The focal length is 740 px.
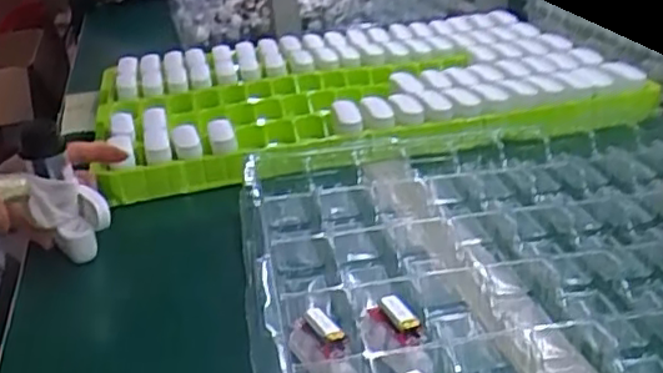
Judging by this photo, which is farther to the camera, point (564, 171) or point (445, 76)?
point (445, 76)

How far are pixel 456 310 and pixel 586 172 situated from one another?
0.643ft

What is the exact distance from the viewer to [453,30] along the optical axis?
2.956 feet

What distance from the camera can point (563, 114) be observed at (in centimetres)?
66.9

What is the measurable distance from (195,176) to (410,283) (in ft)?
0.863

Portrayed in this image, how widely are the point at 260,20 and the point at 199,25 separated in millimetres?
87

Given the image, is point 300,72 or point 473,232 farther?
point 300,72

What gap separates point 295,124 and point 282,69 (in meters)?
0.167

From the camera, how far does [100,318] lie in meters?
0.617

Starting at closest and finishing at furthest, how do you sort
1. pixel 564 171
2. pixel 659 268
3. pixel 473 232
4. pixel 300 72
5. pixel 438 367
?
pixel 438 367, pixel 659 268, pixel 473 232, pixel 564 171, pixel 300 72

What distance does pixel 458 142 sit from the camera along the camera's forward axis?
650 mm

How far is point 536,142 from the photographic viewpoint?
26.06 inches

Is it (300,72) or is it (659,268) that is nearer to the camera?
(659,268)

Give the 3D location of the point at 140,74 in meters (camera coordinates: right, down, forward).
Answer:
(-0.226, -0.133, 0.880)

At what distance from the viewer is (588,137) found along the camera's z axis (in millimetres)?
671

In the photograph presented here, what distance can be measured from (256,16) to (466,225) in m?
0.595

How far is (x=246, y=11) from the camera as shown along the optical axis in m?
1.015

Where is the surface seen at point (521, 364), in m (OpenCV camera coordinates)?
(0.104, 0.098, 0.405)

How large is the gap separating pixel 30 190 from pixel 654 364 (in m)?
0.440

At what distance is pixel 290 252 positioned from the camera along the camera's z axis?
52.1cm

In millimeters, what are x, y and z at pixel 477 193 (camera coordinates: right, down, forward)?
(114, 6, 578)

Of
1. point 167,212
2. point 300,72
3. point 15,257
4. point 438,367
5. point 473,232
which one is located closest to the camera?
point 438,367

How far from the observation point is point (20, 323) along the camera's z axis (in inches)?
23.69
